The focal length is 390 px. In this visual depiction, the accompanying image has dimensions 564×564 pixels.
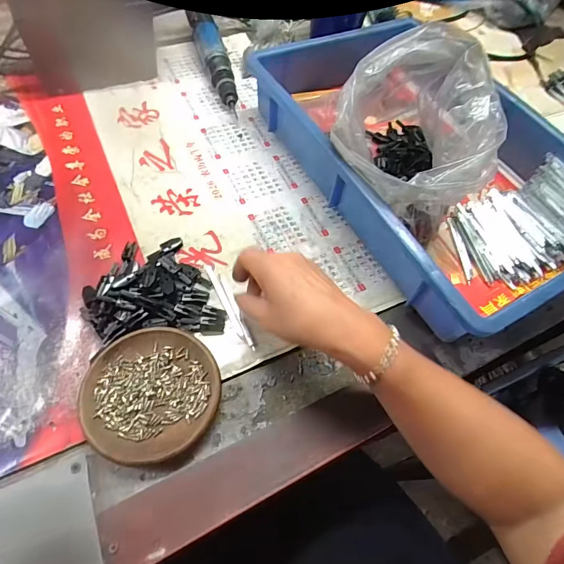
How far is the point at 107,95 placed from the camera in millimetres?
533

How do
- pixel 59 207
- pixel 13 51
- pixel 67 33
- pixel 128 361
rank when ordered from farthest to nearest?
pixel 13 51, pixel 67 33, pixel 59 207, pixel 128 361

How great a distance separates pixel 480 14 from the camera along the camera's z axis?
733 mm

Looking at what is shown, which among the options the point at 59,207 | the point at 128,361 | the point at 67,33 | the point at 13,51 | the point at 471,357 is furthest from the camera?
the point at 13,51

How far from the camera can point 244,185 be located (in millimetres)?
485

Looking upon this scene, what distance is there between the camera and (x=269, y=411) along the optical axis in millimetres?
350

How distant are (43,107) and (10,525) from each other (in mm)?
482

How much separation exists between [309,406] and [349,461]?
0.086 m

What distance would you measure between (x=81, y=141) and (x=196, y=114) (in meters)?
0.153

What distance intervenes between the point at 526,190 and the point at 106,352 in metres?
0.507

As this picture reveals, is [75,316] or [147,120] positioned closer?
[75,316]

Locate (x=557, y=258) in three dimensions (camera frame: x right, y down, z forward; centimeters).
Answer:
(31.5, -2.7, 44.4)

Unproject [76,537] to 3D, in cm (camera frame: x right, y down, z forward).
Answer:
(-15.1, 18.7, 28.4)

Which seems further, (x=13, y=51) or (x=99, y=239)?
(x=13, y=51)

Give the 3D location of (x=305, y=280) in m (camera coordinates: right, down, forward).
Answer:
(0.019, -0.002, 0.312)

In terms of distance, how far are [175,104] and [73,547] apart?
0.511 m

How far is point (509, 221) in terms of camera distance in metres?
0.454

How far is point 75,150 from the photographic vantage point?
0.482 m

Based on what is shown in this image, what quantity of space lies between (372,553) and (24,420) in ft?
1.073

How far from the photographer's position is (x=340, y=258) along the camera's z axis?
0.440 meters

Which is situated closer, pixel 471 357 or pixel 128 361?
pixel 128 361

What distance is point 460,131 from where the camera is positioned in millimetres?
393

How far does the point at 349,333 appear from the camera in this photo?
0.963 feet
